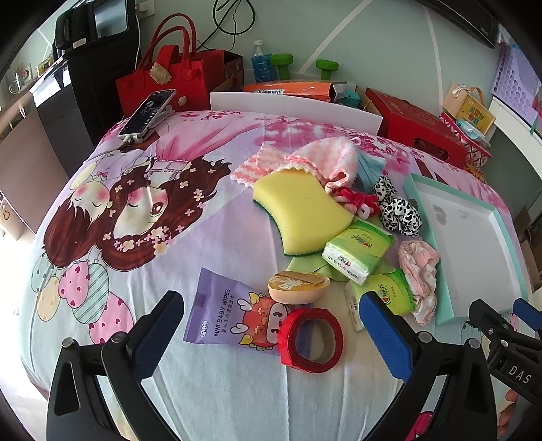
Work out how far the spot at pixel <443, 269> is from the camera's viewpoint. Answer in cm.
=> about 17.1cm
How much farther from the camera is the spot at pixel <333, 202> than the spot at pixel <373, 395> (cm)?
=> about 7.7cm
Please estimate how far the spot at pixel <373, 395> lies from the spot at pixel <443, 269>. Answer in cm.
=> about 15.1cm
